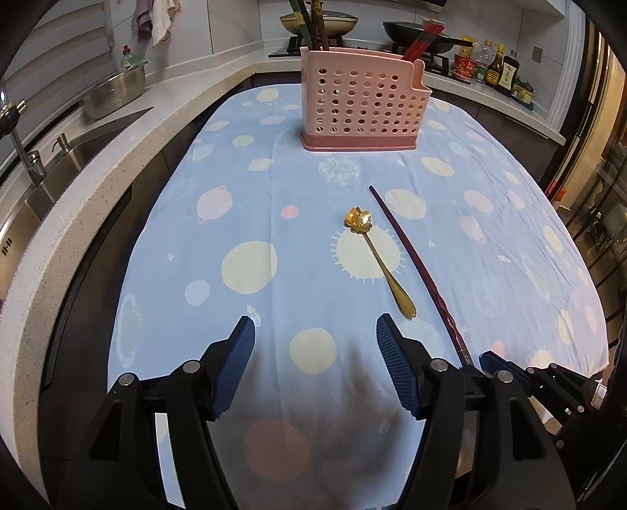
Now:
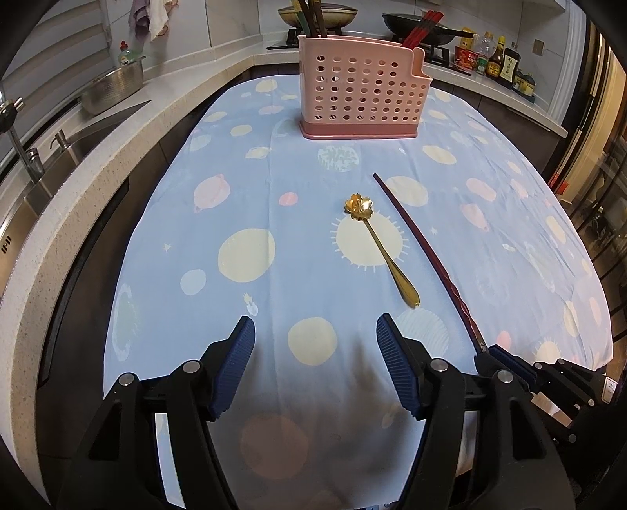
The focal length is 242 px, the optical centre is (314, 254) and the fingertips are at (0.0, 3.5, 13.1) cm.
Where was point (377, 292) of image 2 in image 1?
[375, 303]
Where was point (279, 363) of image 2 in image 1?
[281, 371]
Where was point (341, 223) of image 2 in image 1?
[341, 236]
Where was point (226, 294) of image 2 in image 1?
[228, 303]
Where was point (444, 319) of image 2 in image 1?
[439, 329]
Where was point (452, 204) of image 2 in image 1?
[450, 216]
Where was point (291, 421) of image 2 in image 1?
[293, 426]
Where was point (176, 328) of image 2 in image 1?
[180, 336]
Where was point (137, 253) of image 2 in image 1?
[140, 261]
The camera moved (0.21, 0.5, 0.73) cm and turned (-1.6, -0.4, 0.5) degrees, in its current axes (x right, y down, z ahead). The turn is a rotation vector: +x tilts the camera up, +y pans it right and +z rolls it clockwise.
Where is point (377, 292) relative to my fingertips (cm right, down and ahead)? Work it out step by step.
Match in image 1: (375, 303)
Lens distortion: small
Corrected for the turn = (375, 303) rotated by (1.6, 0.4, -0.5) degrees = (377, 296)
Shift in y = 296 − 292 = 4 px, too small to triangulate
Estimated depth ≈ 18.2 cm
Right of the camera ≈ 4.9 cm
Down from the camera ≈ 3.0 cm
Offset = (right, down, depth) − fingertips = (4.9, 3.0, 18.2) − (0.0, 3.5, 13.1) = (4.9, -0.5, 5.1) cm
Between the fingers? no
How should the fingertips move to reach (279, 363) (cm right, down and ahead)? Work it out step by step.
Match in image 1: (281, 371)
Lens distortion: small
Corrected for the turn = (281, 371) rotated by (1.6, 0.4, -0.5) degrees = (284, 363)
Shift in x = 284 − 279 = 5 px, too small to triangulate
Estimated depth ≈ 15.2 cm
Right of the camera ≈ -2.3 cm
Down from the camera ≈ 7.4 cm
Offset = (right, down, depth) − fingertips = (-2.3, 7.4, 15.2) − (0.0, 3.5, 13.1) = (-2.3, 3.9, 2.1) cm
Between the fingers? no
